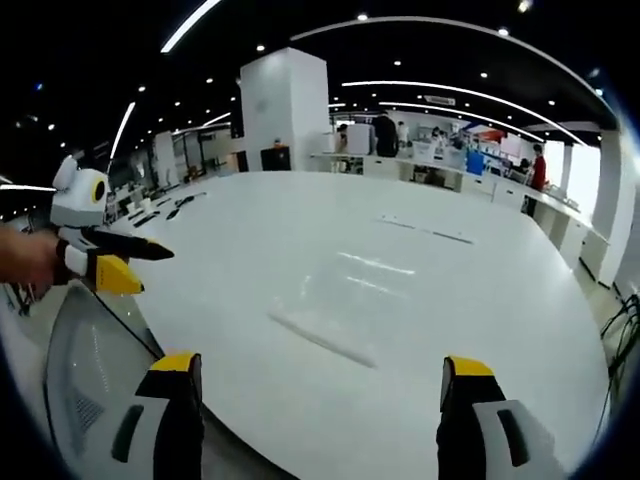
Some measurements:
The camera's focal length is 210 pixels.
Estimate the camera's range to the spot at pixel [341, 304].
=> about 0.310 m
the spot at pixel [419, 369] vs the spot at pixel [386, 212], which is further away
=> the spot at pixel [386, 212]
Can you tell how far the spot at pixel [494, 230] is from the camera?
=> about 0.510 m
Ranking the spot at pixel [397, 333] and the spot at pixel [332, 245] by distance from the camera, which comes out farther?
=> the spot at pixel [332, 245]
does the spot at pixel [363, 328] exceed 0.1 m in distance from the camera
=> yep
